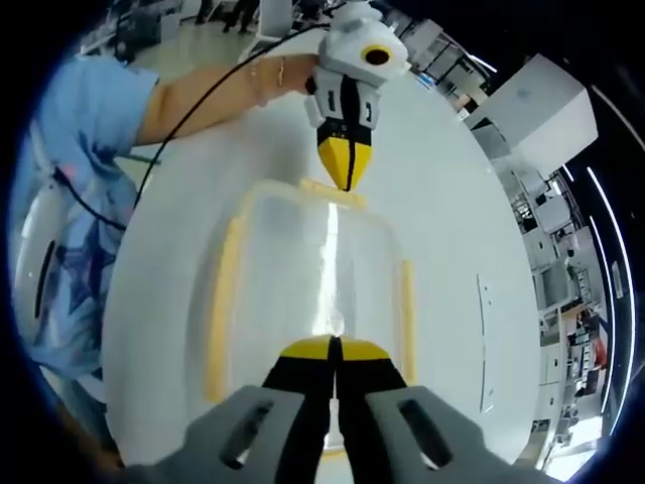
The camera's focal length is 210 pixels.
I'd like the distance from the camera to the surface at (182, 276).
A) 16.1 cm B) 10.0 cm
A)
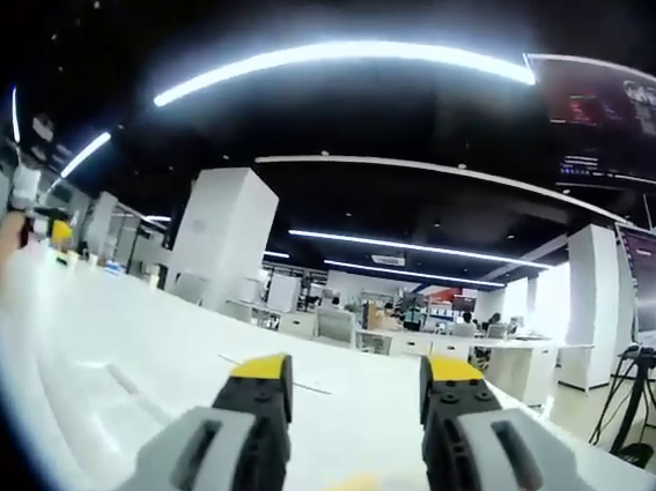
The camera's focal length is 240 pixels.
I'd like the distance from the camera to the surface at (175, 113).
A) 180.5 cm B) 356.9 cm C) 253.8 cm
C)
